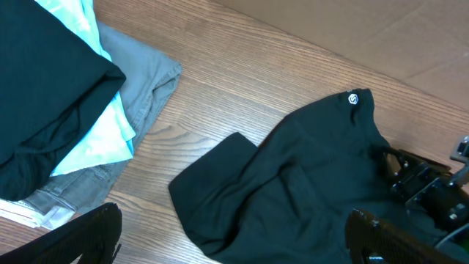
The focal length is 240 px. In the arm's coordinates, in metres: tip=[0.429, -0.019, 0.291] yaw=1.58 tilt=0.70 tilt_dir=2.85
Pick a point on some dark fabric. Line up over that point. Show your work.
Dark fabric: pixel (62, 81)
Spot straight below the gripper: (190, 191)
Error right in the picture ≈ -0.146 m
Error up in the picture ≈ 0.117 m
Picture right, in the arm's axes = (cos(yaw), sin(yaw)) = (cos(1.58), sin(1.58)) = (-0.009, 1.000)
Picture up, in the arm's axes = (-sin(yaw), cos(yaw)) = (-1.000, -0.009)
Move = error right × picture right + error up × picture up = -0.146 × (-0.009, 1.000) + 0.117 × (-1.000, -0.009) = (-0.116, -0.147) m
New position = tip + move = (0.429, -0.019) + (-0.116, -0.147) = (0.313, -0.166) m
Length of the move = √((-0.116)² + (-0.147)²) = 0.187 m
Lined up to begin with (within 0.02 m)? 0.187 ≥ 0.02, so no
